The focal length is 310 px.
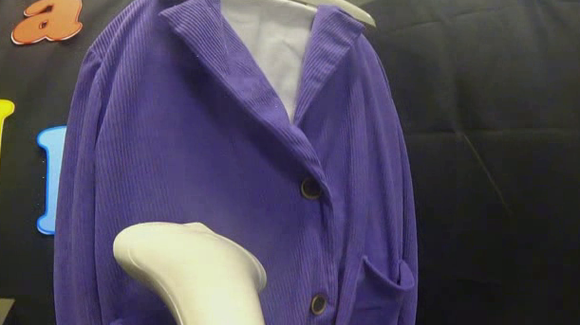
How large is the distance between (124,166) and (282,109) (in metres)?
0.146

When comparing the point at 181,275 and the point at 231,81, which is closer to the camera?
the point at 181,275

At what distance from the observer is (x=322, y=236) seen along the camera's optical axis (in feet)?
0.923

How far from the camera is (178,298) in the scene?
0.389ft

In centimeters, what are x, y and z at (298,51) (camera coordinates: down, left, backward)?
(-14.3, -1.4, -33.0)

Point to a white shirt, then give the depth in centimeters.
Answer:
(276, 45), 32.1 centimeters

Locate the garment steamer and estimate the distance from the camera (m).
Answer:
(215,311), 0.113 m

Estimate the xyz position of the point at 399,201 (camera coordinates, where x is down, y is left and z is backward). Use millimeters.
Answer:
(47, -128, -345)

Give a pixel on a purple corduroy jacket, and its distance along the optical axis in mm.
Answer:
(192,168), 249 mm

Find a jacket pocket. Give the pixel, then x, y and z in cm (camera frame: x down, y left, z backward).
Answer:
(376, 305), at (17.1, -10.0, -29.4)

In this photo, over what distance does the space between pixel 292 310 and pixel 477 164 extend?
0.613 meters

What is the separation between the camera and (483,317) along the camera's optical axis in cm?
53.4

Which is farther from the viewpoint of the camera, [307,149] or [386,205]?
[386,205]

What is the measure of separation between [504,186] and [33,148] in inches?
43.97

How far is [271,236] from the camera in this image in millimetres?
267

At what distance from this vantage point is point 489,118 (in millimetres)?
630

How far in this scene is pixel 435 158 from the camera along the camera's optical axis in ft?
2.418

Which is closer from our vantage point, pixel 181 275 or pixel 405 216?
pixel 181 275

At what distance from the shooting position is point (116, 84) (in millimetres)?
226

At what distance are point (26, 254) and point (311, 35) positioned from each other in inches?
31.49

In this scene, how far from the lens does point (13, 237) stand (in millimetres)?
509
